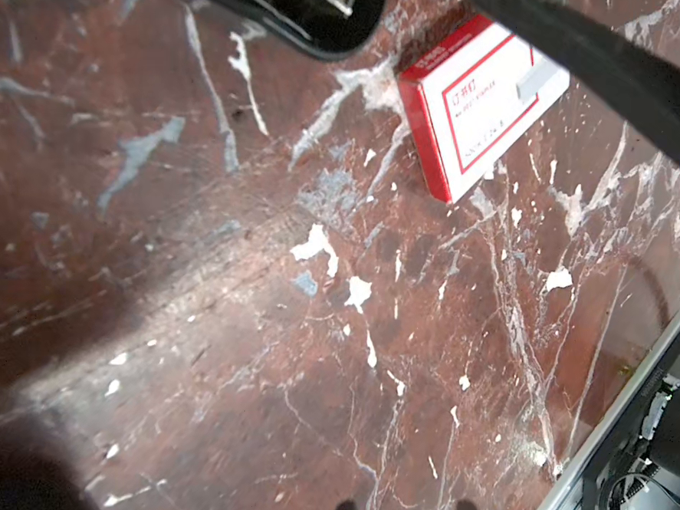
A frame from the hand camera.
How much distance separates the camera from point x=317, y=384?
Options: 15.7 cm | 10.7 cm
15.7 cm

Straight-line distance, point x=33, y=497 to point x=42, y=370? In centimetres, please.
2.2 cm

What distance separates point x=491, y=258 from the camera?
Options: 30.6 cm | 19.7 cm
19.7 cm

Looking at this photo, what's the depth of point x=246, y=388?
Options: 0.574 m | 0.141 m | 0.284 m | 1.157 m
0.141 m

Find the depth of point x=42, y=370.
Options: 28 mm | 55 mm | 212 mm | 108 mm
108 mm

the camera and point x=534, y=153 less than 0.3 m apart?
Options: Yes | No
Yes

